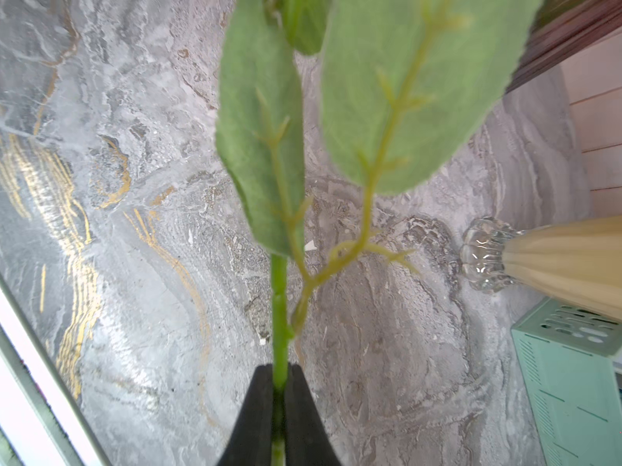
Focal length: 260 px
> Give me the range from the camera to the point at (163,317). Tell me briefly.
The camera is 20.5 centimeters from the point at (163,317).
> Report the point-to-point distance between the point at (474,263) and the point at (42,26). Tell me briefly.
Best guess: 47.1 centimeters.
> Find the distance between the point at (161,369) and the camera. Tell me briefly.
I'd estimate 20.5 centimeters.
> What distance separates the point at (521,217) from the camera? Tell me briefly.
Roughly 40.9 centimeters.
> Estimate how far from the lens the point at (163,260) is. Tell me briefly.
Approximately 20.5 centimeters.
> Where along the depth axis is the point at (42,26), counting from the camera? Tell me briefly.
Roughly 16.7 centimeters.
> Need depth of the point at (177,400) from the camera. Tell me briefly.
The point at (177,400) sits about 21.1 centimeters away.
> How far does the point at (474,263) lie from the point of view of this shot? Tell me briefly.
35.0 centimeters, roughly.
